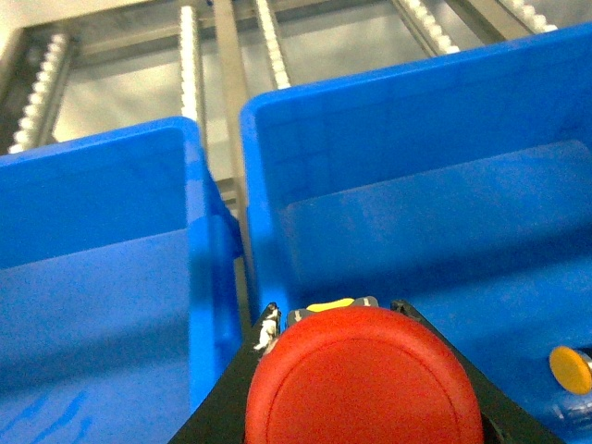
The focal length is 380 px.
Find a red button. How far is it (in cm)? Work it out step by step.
Position in the image: (363, 381)
Edge pixels: (254, 375), (466, 375)
Size in pixels = 466 - 254 = 212 px
Real size ≈ 3.6 cm
Distance from the camera = focal length × real size / size in pixels = 380 × 3.6 / 212 = 6.5 cm
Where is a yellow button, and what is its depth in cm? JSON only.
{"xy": [571, 369], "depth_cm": 31.2}
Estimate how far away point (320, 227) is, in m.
0.445
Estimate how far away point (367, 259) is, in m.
0.424
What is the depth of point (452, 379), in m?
0.063
